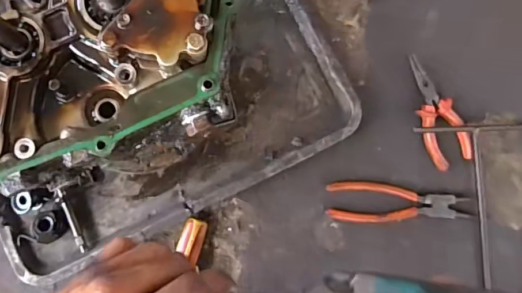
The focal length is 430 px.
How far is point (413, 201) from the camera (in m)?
0.57
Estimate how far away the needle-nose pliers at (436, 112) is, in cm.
59.2
